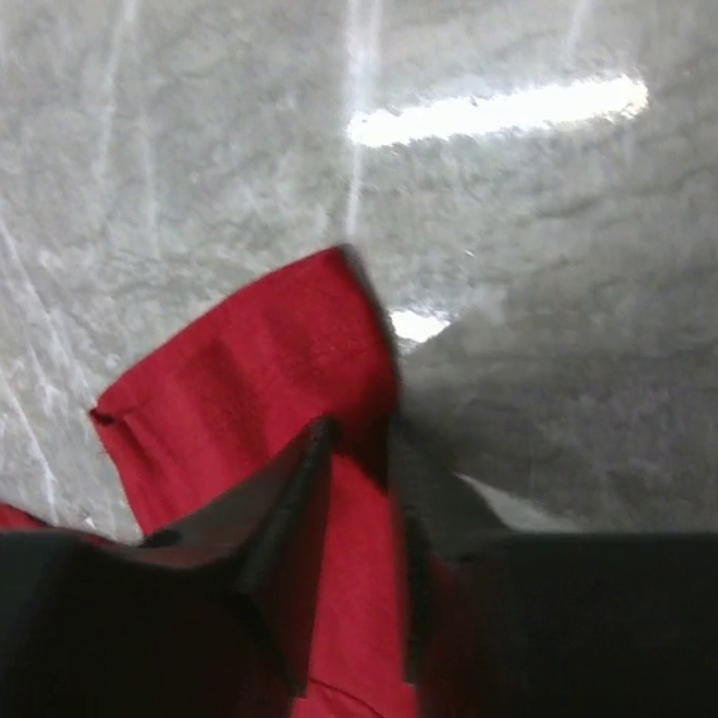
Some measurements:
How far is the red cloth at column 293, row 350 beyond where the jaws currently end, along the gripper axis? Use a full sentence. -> Counting only the direction the gripper points, the red cloth at column 293, row 350 is ahead of the jaw tips by 2.0 centimeters.
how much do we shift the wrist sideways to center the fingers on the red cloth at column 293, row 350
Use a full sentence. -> The left-right offset of the red cloth at column 293, row 350 with respect to the end effector is 1.8 centimeters left.
